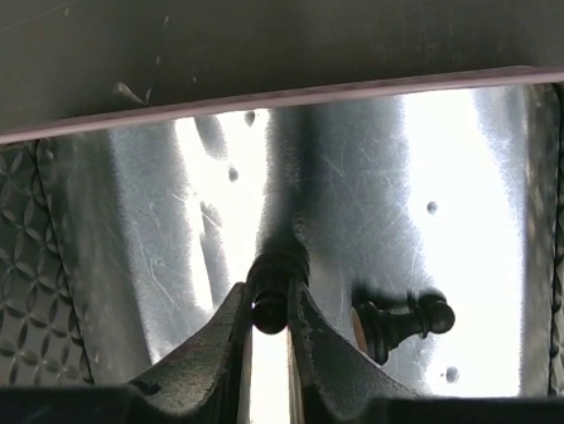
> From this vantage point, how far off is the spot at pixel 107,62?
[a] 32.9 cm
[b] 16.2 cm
[b]
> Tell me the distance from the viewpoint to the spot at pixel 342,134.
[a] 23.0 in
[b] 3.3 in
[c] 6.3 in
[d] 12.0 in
[c]
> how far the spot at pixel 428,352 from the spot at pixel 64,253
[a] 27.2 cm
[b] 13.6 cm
[b]
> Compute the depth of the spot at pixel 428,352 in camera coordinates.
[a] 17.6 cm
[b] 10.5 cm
[a]
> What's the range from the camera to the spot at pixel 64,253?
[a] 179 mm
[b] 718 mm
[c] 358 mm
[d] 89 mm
[a]
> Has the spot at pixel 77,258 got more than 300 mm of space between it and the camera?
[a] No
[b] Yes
[a]
